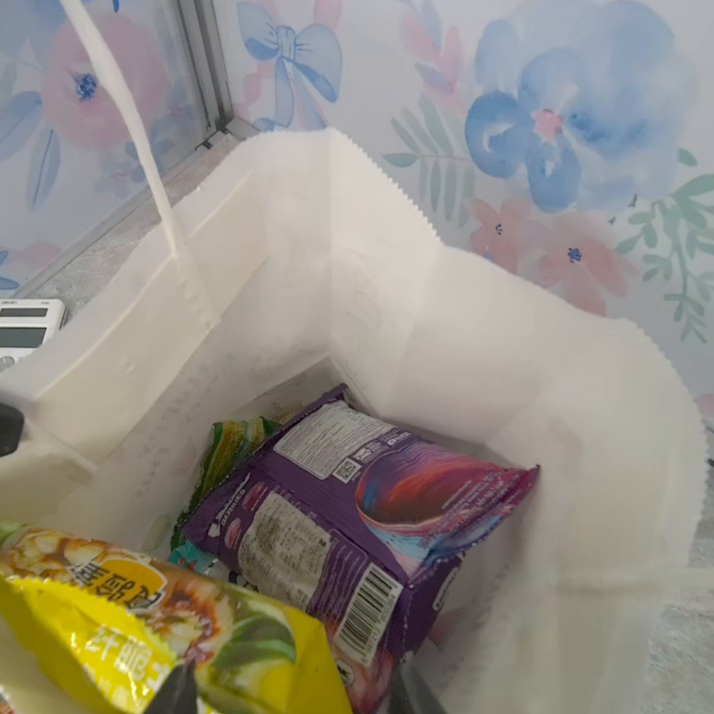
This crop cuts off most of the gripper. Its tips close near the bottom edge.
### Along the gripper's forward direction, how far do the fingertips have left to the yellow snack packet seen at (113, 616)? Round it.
3 cm.

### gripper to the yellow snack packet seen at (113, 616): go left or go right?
Left.

